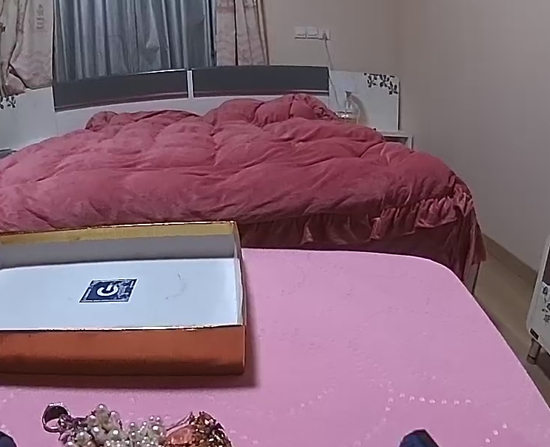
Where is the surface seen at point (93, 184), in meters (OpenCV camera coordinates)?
(-0.461, -0.113, 1.109)

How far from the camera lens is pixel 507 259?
189.9cm

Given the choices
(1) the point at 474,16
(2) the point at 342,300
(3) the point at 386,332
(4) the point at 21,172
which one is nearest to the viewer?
(3) the point at 386,332

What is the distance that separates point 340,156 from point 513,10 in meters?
1.175

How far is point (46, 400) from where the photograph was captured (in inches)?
10.28

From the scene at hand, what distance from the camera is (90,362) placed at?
0.938 feet

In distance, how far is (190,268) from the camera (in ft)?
1.522

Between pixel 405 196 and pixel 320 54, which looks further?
pixel 320 54

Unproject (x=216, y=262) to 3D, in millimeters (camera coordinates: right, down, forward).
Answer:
(-63, 41, 482)

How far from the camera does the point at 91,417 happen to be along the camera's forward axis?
22.9 centimetres

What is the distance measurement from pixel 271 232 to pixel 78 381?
84.5 centimetres

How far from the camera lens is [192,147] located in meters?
1.451

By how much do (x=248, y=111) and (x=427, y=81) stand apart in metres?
1.082

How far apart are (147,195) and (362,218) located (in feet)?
1.752

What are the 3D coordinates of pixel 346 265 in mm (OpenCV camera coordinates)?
(77, 43, 488)

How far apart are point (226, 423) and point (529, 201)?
1.848 m

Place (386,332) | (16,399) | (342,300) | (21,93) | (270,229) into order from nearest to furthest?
(16,399) < (386,332) < (342,300) < (270,229) < (21,93)

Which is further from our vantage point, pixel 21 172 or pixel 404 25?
pixel 404 25

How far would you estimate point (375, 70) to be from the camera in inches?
117.02

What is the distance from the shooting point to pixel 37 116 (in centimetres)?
272.6

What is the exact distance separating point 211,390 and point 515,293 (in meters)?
1.758

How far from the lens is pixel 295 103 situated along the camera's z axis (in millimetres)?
2465

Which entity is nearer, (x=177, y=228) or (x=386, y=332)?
(x=386, y=332)
